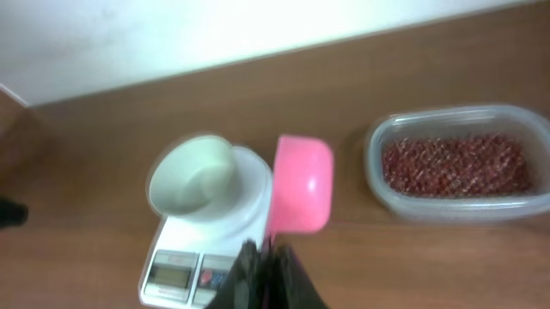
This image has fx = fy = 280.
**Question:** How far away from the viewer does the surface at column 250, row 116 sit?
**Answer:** roughly 515 mm

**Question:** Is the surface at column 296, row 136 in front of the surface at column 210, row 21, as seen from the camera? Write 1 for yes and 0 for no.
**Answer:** 1

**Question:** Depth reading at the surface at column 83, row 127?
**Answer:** roughly 691 mm

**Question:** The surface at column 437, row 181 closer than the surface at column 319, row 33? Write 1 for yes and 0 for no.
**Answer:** 1

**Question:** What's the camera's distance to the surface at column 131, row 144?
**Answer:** roughly 579 mm

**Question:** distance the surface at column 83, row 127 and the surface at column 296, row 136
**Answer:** roughly 565 mm

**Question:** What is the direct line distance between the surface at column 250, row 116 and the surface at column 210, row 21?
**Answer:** roughly 242 mm

